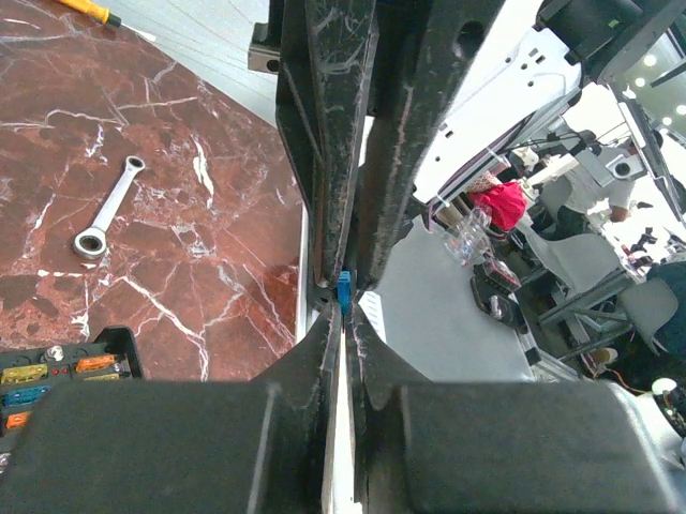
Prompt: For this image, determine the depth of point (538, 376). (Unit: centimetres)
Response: Point (538, 376) sits about 73.5 cm away.

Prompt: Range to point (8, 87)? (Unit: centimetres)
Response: 36.9 cm, roughly.

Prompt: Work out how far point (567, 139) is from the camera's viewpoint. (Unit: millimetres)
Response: About 731 mm.

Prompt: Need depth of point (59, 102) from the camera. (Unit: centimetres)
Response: The depth is 39.8 cm.

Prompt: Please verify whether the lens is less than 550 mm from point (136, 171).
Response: yes

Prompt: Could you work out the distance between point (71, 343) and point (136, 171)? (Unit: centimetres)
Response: It's about 18.7 cm.

